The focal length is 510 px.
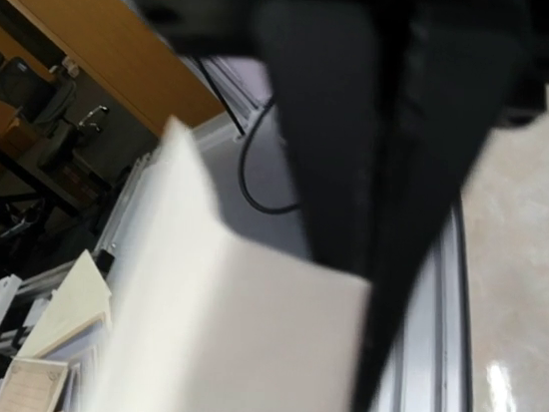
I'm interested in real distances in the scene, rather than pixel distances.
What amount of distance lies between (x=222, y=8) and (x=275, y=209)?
0.447 meters

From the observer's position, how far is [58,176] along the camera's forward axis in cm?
340.4

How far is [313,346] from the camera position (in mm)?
90

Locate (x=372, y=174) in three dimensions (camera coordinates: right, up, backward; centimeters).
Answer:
(1.7, 0.5, -8.5)

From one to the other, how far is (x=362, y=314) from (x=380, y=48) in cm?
4.5

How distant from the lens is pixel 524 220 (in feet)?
1.147

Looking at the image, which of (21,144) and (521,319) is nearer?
(521,319)

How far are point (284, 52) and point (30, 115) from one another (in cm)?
528.0

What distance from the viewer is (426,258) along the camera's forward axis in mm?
85

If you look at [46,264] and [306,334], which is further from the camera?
[46,264]

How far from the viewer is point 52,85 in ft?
16.368

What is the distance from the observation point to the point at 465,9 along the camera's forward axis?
0.252 feet

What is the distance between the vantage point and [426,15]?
78 mm

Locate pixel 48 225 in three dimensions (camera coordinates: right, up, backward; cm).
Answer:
(-173.3, -15.5, -369.8)

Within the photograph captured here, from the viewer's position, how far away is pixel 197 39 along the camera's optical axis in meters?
0.101

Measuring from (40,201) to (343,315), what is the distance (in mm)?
3800

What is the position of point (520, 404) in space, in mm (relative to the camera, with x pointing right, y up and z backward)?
(146, -117, -273)

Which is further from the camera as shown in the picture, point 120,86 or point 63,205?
point 63,205

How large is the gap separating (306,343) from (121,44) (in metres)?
1.511

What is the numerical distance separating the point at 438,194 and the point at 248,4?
0.046 metres

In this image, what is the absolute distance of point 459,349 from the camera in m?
0.321

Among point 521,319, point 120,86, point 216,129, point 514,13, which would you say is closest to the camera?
point 514,13

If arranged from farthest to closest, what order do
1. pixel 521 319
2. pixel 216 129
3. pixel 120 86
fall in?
pixel 120 86, pixel 216 129, pixel 521 319
